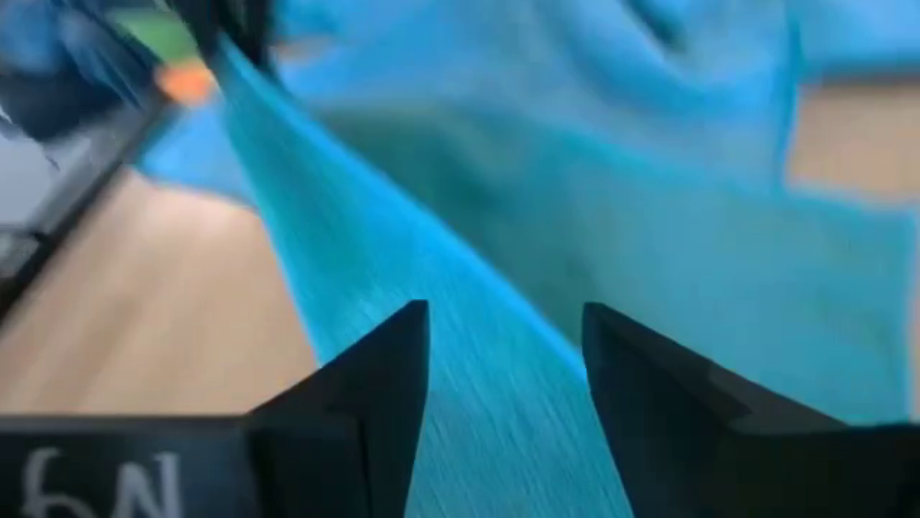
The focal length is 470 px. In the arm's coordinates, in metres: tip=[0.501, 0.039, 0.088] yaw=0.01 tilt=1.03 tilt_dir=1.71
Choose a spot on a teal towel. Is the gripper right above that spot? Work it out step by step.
Teal towel: pixel (575, 216)
Where the gripper would land: (532, 442)
Gap right in the picture: about 0.031 m
Gap up in the picture: about 0.103 m
Picture right, in the arm's axes = (cos(yaw), sin(yaw)) = (cos(0.01), sin(0.01)) = (1.000, 0.010)
Picture up, in the arm's axes = (-sin(yaw), cos(yaw)) = (-0.010, 1.000)
Move = gap right * picture right + gap up * picture up = 0.031 * (1.000, 0.010) + 0.103 * (-0.010, 1.000) = (0.030, 0.103) m
New position = tip + move = (0.501, 0.039) + (0.030, 0.103) = (0.531, 0.142) m
Length of the move = sqrt(0.030^2 + 0.103^2) = 0.107 m
Lined up (within 0.02 m)? 0.107 >= 0.02, so no
